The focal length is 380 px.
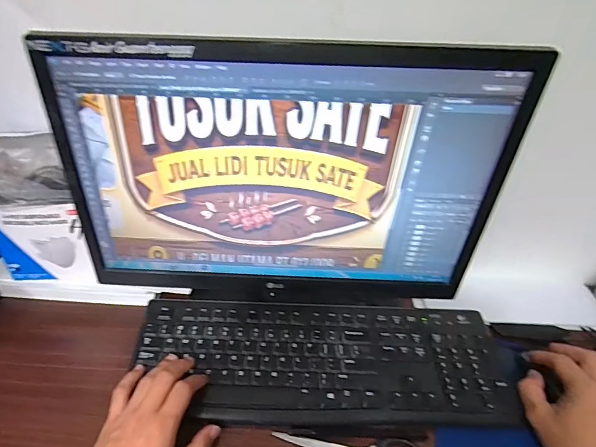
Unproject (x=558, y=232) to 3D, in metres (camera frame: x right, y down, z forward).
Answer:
(0.406, 0.017, 0.643)

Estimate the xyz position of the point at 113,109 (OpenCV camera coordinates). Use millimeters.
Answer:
(-171, -104, 345)

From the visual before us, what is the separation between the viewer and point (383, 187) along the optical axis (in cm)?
39.9

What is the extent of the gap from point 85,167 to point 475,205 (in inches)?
15.76

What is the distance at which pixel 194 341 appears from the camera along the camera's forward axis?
0.449 meters

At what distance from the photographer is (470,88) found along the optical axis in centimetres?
35.4

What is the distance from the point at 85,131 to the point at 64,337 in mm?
339

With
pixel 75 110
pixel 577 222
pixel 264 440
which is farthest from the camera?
pixel 577 222

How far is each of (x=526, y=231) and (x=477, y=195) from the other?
337mm

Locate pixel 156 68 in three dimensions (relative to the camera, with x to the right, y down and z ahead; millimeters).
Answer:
(-122, -132, 327)

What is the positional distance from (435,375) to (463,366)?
0.124ft

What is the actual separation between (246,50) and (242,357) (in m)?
0.325

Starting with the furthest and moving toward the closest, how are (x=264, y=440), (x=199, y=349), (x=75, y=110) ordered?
1. (x=199, y=349)
2. (x=264, y=440)
3. (x=75, y=110)

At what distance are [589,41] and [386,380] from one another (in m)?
0.569

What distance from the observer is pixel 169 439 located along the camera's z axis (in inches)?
13.04

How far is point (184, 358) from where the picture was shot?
0.421 metres

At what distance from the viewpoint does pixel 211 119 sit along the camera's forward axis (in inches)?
13.93

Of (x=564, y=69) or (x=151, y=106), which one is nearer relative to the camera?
(x=151, y=106)

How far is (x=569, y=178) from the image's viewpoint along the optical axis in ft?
2.071

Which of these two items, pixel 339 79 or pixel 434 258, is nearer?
pixel 339 79

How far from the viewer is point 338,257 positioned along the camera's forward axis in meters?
0.444

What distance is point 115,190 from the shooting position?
1.277 ft

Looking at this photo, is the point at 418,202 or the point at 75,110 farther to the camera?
the point at 418,202
